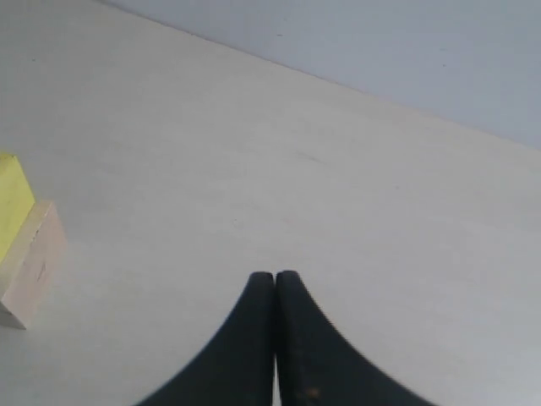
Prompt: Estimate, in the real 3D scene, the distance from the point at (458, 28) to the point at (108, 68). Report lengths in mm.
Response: 418 mm

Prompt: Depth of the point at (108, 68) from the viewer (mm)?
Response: 506 mm

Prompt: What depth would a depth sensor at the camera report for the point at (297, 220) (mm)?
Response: 466 mm

